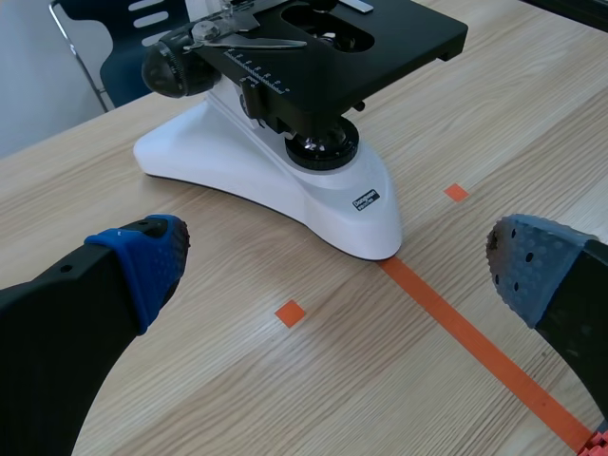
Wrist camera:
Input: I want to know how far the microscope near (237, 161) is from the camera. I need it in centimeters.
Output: 35.0 cm
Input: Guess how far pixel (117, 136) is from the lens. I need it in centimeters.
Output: 46.5 cm
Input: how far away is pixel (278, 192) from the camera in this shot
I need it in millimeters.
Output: 337 mm
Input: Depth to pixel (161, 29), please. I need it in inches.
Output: 43.7 in
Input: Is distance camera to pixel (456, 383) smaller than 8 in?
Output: no
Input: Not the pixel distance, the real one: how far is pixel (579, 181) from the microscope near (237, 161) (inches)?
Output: 14.1 in
